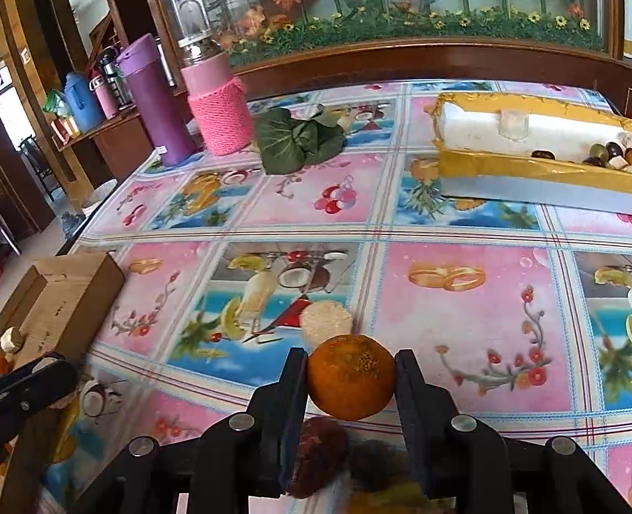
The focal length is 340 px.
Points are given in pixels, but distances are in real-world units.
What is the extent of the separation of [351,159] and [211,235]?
173mm

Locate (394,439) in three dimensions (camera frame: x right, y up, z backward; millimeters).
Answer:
(39, -94, -153)

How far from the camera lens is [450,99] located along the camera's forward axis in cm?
36.6

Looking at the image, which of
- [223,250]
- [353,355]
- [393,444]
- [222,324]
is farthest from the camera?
[223,250]

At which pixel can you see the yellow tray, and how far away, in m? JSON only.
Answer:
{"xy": [562, 176], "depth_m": 0.212}

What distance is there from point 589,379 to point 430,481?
15.2cm

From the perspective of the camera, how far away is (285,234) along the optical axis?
29.4cm

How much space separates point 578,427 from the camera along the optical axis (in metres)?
0.121

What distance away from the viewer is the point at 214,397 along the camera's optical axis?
197mm

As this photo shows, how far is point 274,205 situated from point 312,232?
6.8 centimetres

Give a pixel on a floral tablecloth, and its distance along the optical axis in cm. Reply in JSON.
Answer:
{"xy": [463, 231], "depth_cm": 24.5}

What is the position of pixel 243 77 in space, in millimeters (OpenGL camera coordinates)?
(-308, 731, -1222)

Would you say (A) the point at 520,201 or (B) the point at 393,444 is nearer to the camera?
(B) the point at 393,444

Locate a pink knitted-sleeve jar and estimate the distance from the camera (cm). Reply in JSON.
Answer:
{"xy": [219, 105], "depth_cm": 41.6}

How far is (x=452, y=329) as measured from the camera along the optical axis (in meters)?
0.190

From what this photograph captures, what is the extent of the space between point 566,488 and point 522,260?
19.8 centimetres

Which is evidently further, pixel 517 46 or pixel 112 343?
pixel 517 46

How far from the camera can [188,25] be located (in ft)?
3.828

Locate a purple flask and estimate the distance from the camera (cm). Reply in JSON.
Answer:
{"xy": [154, 99], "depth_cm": 43.9}

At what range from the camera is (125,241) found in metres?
0.375

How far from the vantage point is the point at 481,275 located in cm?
21.2

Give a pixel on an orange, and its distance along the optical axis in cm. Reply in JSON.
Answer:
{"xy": [351, 376], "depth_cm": 10.1}
